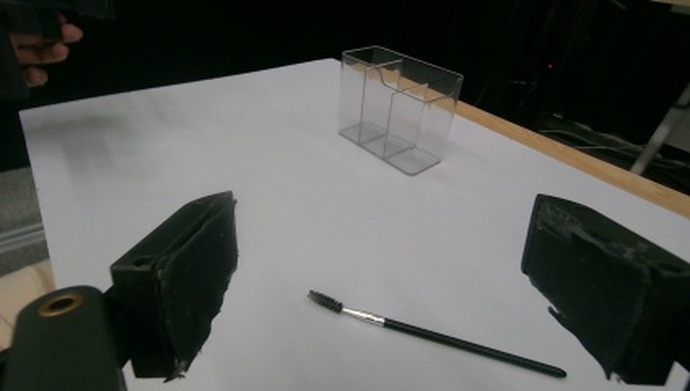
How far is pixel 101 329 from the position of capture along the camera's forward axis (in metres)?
0.055

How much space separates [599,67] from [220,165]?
82.30 inches

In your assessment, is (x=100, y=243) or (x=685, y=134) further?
(x=685, y=134)

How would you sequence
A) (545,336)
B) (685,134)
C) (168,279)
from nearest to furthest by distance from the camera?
(168,279), (545,336), (685,134)

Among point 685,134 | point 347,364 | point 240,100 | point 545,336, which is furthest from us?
point 685,134

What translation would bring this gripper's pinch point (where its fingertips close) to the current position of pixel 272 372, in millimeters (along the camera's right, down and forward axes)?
(-52, 99, 98)

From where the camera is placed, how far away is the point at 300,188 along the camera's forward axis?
1.174 ft

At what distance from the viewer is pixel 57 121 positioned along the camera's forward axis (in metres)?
0.441

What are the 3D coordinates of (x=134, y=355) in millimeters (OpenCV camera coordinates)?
(-40, 31, 67)

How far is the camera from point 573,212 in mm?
72

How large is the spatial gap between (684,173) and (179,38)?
2.157 meters

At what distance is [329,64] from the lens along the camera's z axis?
67.5 cm

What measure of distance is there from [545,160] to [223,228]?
450 mm

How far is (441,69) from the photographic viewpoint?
1.227ft

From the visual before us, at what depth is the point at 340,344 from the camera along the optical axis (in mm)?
227

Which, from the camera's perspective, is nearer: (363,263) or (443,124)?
(363,263)

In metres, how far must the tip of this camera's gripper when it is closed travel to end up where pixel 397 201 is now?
0.243

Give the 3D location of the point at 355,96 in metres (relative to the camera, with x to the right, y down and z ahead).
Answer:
(0.013, -0.112, 0.404)

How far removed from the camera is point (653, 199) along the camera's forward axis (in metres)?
0.414

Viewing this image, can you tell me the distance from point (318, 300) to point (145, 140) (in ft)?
0.996

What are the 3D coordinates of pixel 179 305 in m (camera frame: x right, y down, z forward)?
(-0.032, 0.021, 0.068)

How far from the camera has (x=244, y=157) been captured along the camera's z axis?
0.398 meters

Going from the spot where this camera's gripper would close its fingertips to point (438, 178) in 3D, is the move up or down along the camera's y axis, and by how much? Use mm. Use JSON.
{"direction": "up", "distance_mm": 25}

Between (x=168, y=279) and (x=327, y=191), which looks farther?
(x=327, y=191)

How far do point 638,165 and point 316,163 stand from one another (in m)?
1.584

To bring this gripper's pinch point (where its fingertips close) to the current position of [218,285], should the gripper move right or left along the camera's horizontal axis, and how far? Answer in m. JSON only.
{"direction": "left", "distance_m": 0.039}

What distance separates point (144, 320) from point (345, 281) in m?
0.211
